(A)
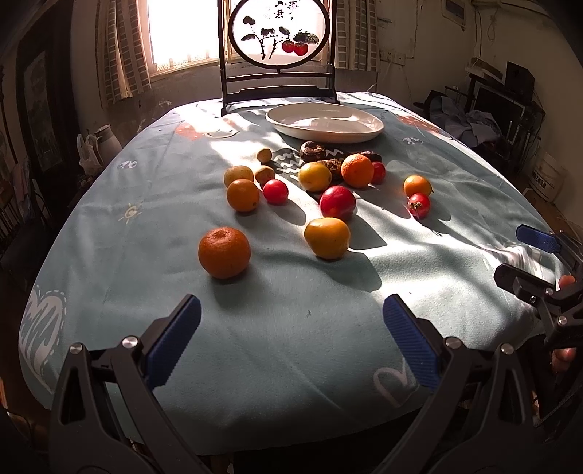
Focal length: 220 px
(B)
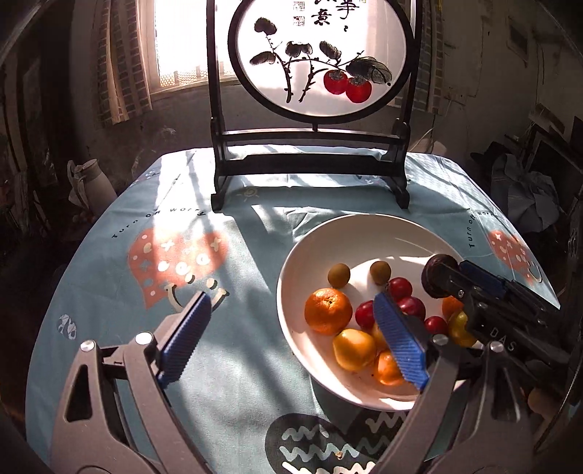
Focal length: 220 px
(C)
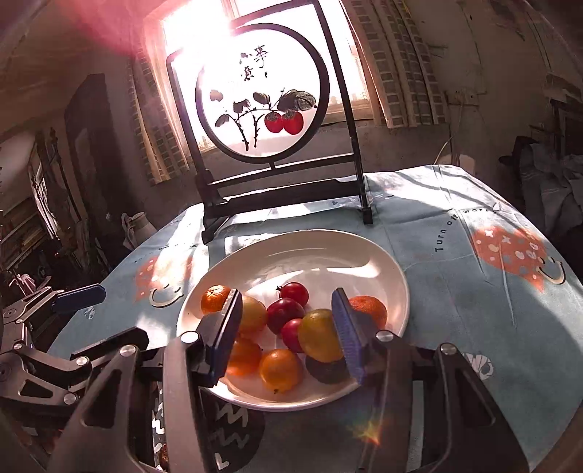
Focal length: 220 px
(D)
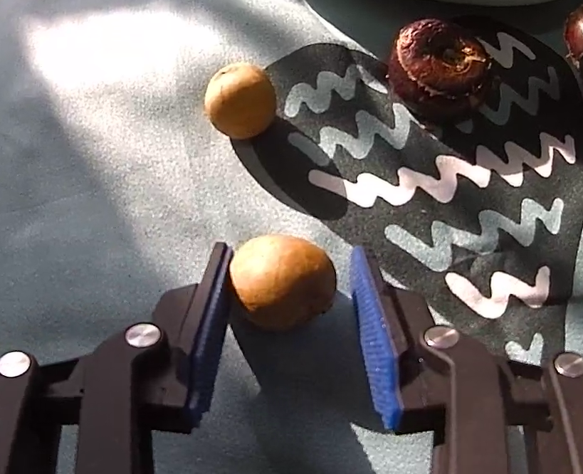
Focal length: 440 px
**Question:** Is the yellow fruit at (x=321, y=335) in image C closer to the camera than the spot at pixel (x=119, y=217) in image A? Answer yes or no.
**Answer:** yes

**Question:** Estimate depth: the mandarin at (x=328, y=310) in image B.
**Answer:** 19 centimetres

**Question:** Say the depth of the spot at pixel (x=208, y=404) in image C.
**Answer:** 16 centimetres

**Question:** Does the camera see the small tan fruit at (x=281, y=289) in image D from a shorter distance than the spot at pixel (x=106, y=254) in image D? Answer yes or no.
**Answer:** yes

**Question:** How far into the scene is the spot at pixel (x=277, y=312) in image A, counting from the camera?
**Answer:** 16 centimetres

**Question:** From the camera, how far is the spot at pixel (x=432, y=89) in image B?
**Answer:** 64 centimetres

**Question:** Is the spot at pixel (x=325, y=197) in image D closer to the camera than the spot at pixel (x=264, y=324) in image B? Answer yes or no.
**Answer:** yes

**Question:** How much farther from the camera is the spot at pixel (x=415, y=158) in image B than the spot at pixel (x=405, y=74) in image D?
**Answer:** 39 centimetres

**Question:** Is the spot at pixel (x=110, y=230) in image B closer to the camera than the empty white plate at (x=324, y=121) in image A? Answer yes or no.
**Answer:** yes

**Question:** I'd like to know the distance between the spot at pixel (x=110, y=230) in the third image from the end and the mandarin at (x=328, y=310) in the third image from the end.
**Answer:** 38 centimetres

